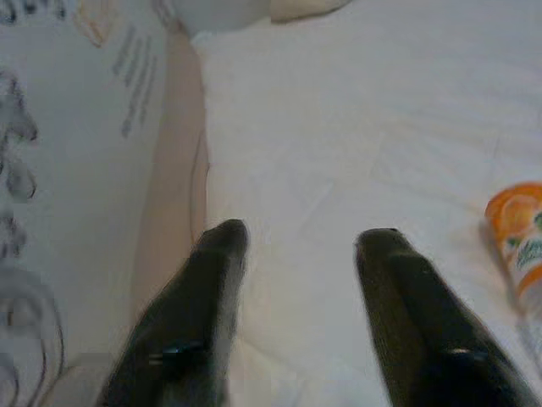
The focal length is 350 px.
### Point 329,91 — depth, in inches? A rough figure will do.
23 inches

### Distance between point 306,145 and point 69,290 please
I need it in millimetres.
337 millimetres

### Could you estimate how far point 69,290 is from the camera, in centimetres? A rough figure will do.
25 centimetres

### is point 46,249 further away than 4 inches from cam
yes

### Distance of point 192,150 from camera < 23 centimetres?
no

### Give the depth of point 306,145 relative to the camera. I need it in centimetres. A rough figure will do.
48 centimetres

